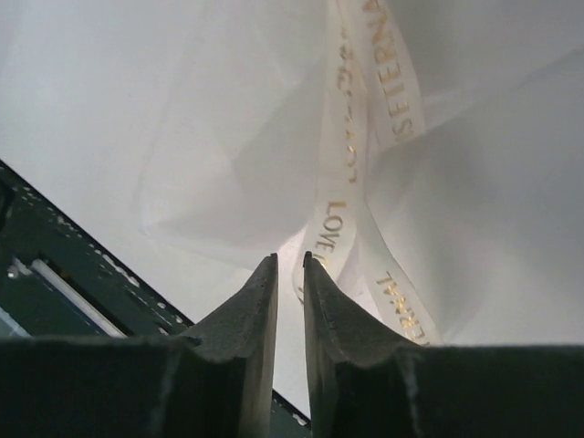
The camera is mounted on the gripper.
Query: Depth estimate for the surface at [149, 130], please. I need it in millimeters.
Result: Around 282 mm
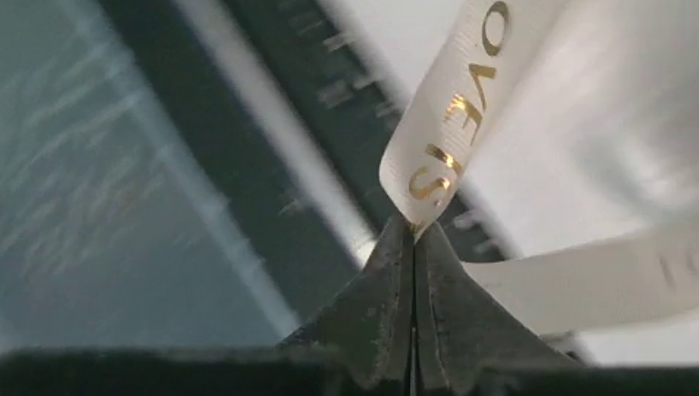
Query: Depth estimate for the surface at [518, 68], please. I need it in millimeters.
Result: Around 190 mm
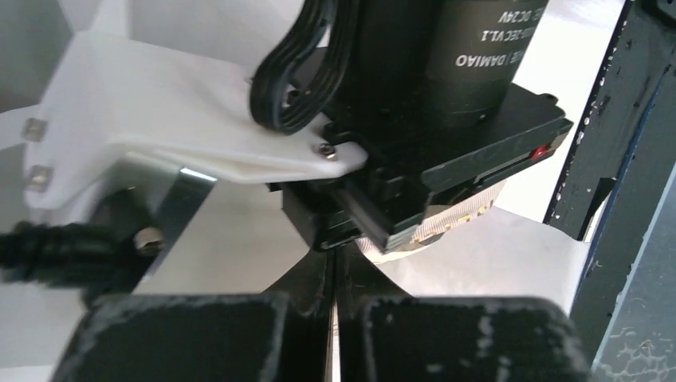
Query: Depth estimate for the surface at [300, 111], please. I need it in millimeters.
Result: Around 89 mm
